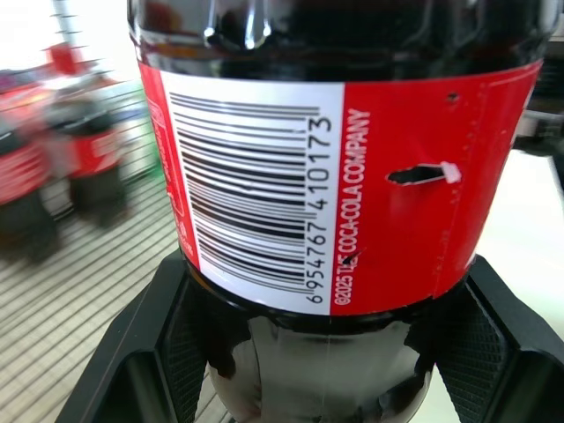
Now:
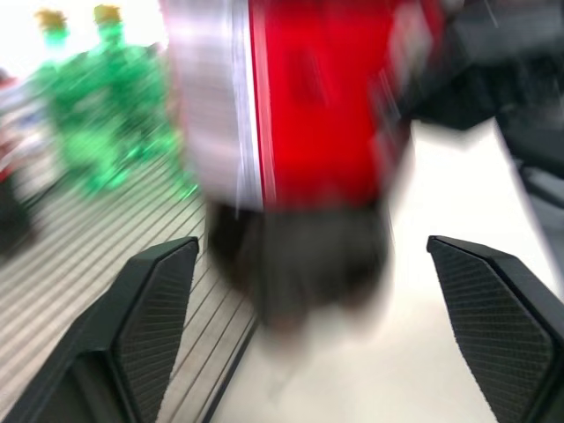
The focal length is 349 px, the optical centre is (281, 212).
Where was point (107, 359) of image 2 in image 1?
on the gripper
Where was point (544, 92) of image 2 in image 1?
out of view
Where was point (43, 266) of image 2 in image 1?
[131, 236]
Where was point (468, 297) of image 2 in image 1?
on the gripper
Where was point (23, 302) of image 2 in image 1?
[115, 262]
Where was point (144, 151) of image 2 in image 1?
hidden
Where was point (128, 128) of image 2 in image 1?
hidden
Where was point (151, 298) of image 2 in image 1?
on the gripper
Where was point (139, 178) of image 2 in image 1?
hidden
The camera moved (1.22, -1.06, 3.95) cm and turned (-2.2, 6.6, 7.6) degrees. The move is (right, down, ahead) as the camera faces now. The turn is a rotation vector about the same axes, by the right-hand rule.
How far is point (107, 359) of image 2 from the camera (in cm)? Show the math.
Match in image 1: it moves with the camera, so can't triangulate
Estimated depth: about 5.7 cm
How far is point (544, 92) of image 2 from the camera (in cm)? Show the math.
Match in image 1: out of view, so can't triangulate
Estimated depth: about 12.4 cm
